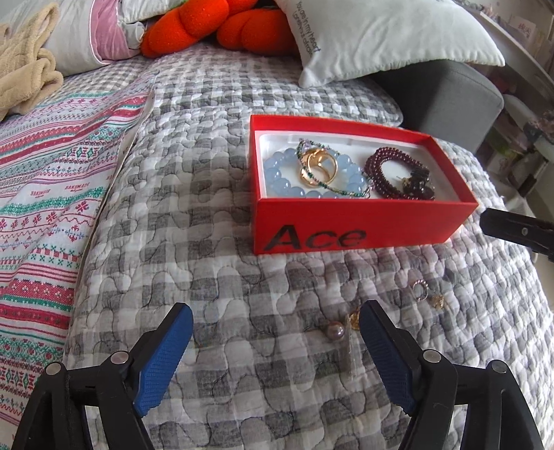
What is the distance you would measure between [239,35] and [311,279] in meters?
0.592

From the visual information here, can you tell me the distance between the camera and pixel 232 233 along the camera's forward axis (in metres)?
0.190

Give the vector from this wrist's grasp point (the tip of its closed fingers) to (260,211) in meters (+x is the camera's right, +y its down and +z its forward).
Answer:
(-0.009, -0.047, 0.013)

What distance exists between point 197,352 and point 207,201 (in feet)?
0.393

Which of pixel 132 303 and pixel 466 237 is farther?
pixel 466 237

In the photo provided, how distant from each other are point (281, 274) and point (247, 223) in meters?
0.049

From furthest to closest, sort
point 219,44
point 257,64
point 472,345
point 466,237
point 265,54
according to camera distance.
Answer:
point 219,44
point 265,54
point 257,64
point 466,237
point 472,345

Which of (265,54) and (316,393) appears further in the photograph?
(265,54)

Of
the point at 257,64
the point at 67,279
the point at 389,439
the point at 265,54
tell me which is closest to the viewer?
the point at 389,439

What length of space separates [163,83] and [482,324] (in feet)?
1.819

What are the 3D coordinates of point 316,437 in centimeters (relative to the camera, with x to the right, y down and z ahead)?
(2.2, 11.7, 11.1)

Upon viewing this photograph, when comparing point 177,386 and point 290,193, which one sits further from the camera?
point 290,193

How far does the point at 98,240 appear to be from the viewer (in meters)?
0.180

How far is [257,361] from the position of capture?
5.37 inches

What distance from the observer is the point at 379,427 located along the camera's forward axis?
0.377 feet

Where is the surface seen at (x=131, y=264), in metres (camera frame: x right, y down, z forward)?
(-0.107, 0.023, 0.164)

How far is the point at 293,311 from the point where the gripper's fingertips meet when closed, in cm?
3.5

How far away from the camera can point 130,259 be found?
0.166 meters

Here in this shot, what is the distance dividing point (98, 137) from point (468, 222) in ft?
1.660

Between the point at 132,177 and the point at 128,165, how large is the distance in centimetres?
2.9

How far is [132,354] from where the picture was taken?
7.0cm

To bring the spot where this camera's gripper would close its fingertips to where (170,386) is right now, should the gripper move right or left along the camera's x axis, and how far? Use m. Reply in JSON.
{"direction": "left", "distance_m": 0.062}

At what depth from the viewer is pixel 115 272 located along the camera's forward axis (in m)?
0.160

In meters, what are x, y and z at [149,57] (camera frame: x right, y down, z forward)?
(-0.377, -0.512, 0.547)

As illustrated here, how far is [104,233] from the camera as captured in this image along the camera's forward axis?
0.181 metres

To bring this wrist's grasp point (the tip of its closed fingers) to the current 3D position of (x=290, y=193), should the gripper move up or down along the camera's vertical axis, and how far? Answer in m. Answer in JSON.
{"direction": "up", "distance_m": 0.060}

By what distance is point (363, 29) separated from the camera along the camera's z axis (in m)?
0.300
